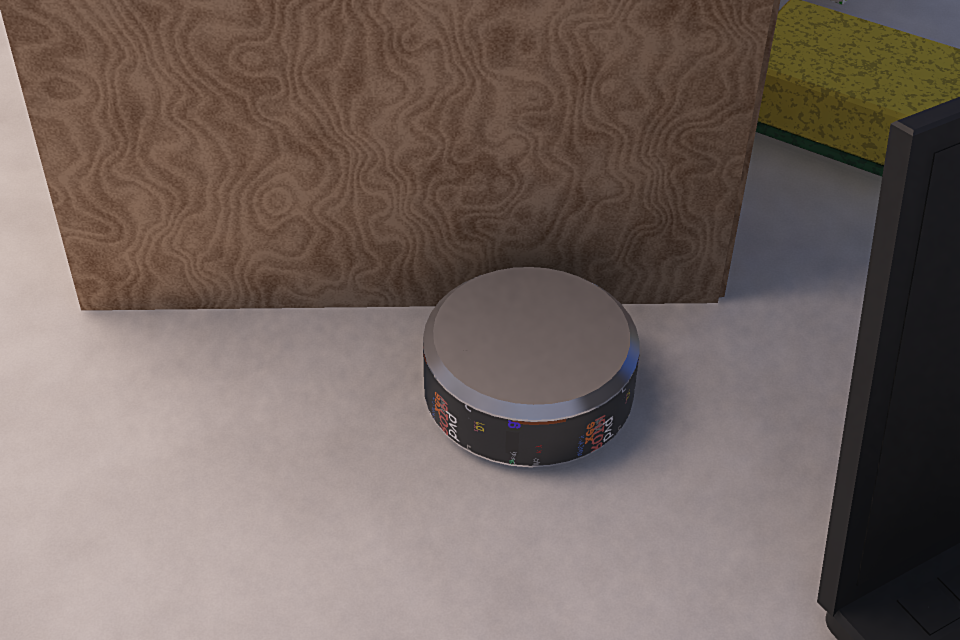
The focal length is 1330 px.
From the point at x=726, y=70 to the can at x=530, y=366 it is 13.4 cm.
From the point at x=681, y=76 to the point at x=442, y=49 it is 9.1 cm.
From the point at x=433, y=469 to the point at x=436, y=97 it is 14.3 cm.
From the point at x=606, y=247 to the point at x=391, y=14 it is 14.1 cm.
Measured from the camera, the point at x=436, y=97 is 50.5 cm away.
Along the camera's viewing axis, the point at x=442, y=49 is 49.1 cm out.
